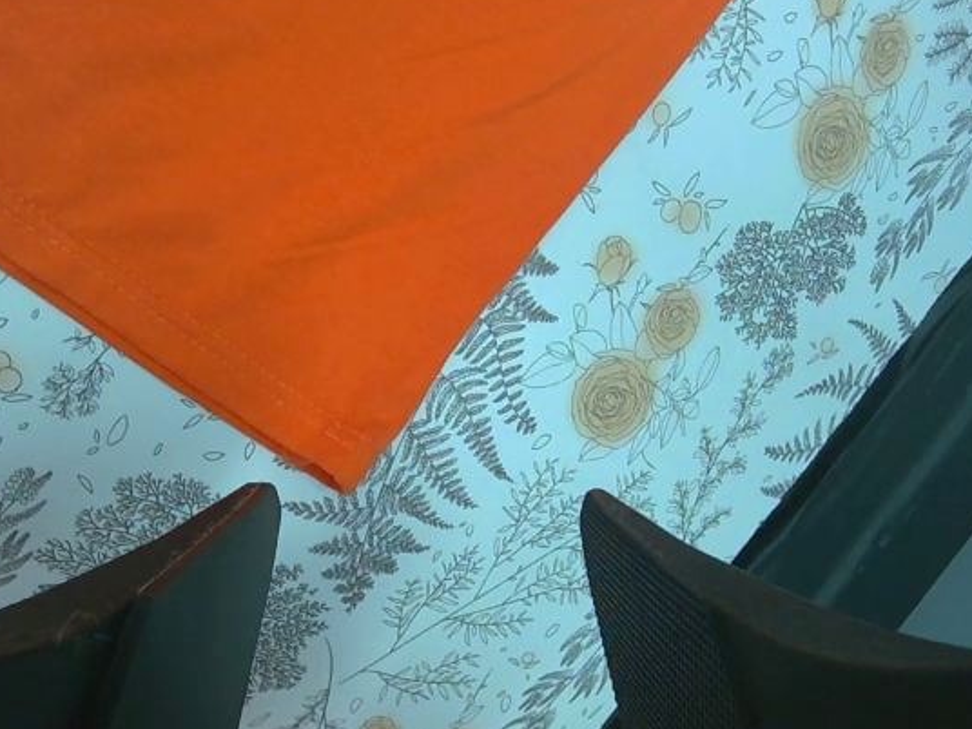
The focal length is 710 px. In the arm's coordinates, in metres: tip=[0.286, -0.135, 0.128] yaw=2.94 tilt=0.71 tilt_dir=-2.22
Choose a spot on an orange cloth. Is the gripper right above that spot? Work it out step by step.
Orange cloth: pixel (276, 182)
Spot straight below the gripper: (318, 396)
Gap right in the picture ≈ -0.010 m
Gap up in the picture ≈ 0.071 m
Picture right, in the arm's axes = (cos(yaw), sin(yaw)) = (cos(2.94), sin(2.94)) = (-0.980, 0.200)
Picture up, in the arm's axes = (-sin(yaw), cos(yaw)) = (-0.200, -0.980)
Move = gap right × picture right + gap up × picture up = -0.010 × (-0.980, 0.200) + 0.071 × (-0.200, -0.980) = (-0.004, -0.072) m
New position = tip + move = (0.286, -0.135) + (-0.004, -0.072) = (0.282, -0.207) m
Length of the move = √((-0.004)² + (-0.072)²) = 0.072 m
Lined up (within 0.02 m)? 0.072 ≥ 0.02, so no
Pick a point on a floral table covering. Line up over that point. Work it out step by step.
Floral table covering: pixel (731, 278)
Spot straight below the gripper: (318, 396)
Gap right in the picture ≈ 0.179 m
Gap up in the picture ≈ 0.038 m
Picture right, in the arm's axes = (cos(yaw), sin(yaw)) = (cos(2.94), sin(2.94)) = (-0.980, 0.200)
Picture up, in the arm's axes = (-sin(yaw), cos(yaw)) = (-0.200, -0.980)
Move = gap right × picture right + gap up × picture up = 0.179 × (-0.980, 0.200) + 0.038 × (-0.200, -0.980) = (-0.183, -0.001) m
New position = tip + move = (0.286, -0.135) + (-0.183, -0.001) = (0.103, -0.136) m
Length of the move = √((-0.183)² + (-0.001)²) = 0.183 m
Lined up to begin with (within 0.02 m)? 0.183 ≥ 0.02, so no
